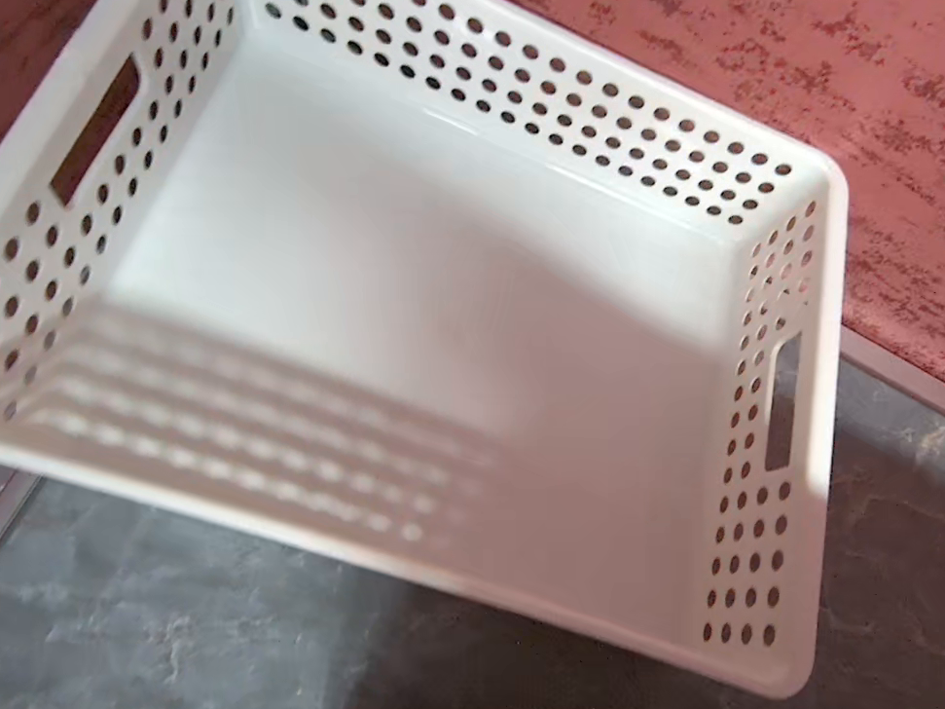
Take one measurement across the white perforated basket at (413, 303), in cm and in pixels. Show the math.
Real size ≈ 34.2 cm
Opposite edges: (7, 134), (834, 381)
Size in pixels = √((834 − 7)² + (381 − 134)²) = 863 px
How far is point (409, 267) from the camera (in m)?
0.347
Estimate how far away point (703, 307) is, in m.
0.393
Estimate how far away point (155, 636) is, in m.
0.270
